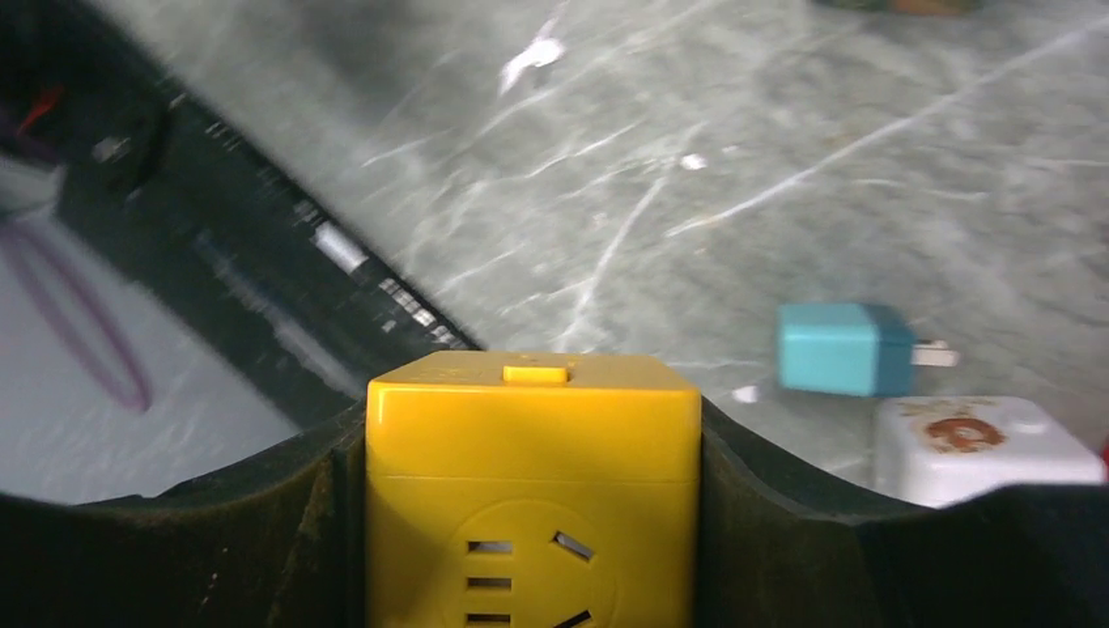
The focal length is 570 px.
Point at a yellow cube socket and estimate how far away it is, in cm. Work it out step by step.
Location: (530, 510)
Opposite edges: (366, 489), (697, 489)
Apparent span = 697 - 366 = 331 px
True span ~ 5.5 cm
Depth = focal length * true span / apparent span = 570 * 5.5 / 331 = 9.5 cm
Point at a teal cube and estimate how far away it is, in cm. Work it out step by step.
Location: (844, 347)
Opposite edges: (776, 349), (950, 349)
Apparent span = 950 - 776 = 174 px
True span ~ 6.3 cm
Depth = focal length * true span / apparent span = 570 * 6.3 / 174 = 20.6 cm
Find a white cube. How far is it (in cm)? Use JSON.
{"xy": [980, 448], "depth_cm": 19.0}
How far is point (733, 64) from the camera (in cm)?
22.4
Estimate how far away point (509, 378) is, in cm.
9.9
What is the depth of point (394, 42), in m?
0.261
